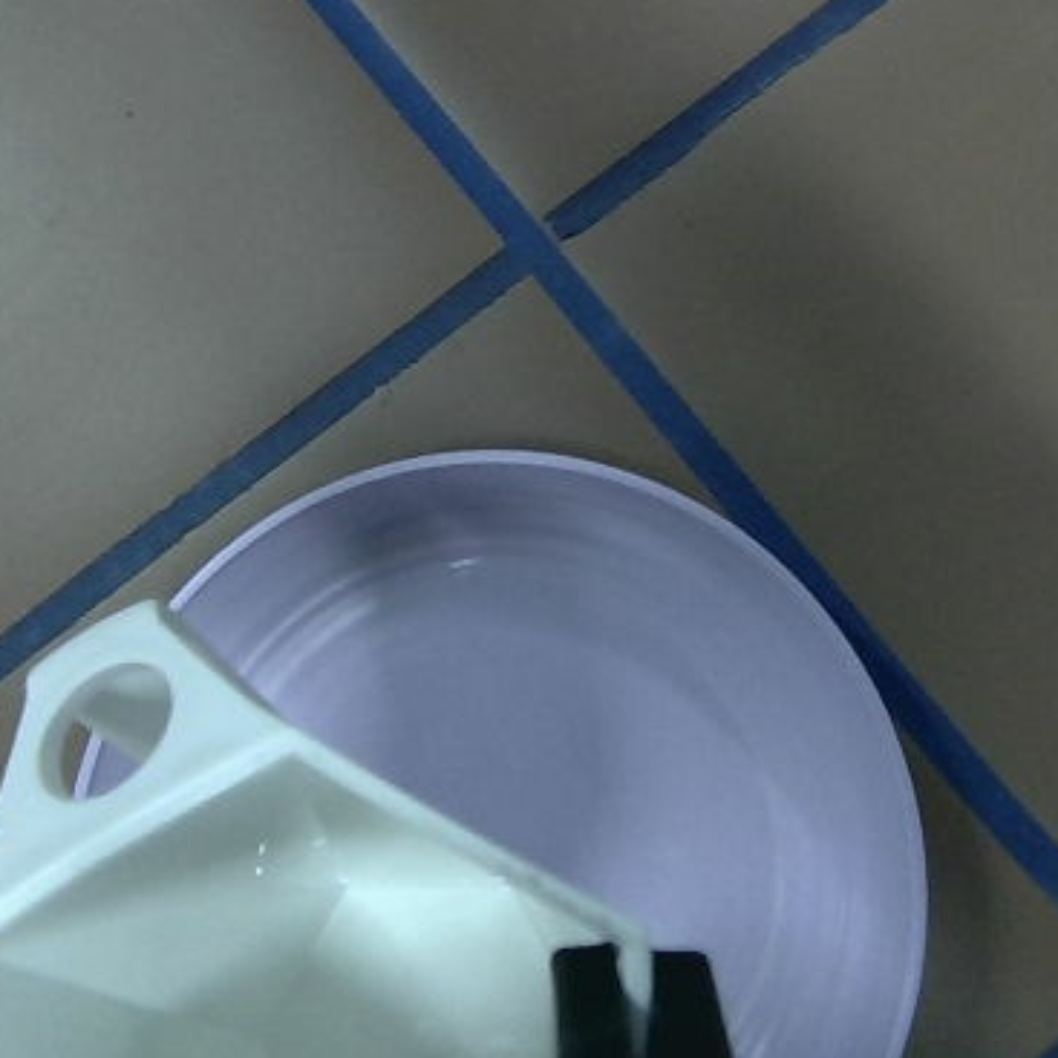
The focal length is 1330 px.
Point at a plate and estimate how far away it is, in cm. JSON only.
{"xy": [618, 707], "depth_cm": 33.2}
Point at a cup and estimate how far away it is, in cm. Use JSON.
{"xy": [246, 967], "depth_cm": 19.9}
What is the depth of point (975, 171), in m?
0.352
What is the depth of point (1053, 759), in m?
0.327
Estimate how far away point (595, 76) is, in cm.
36.2
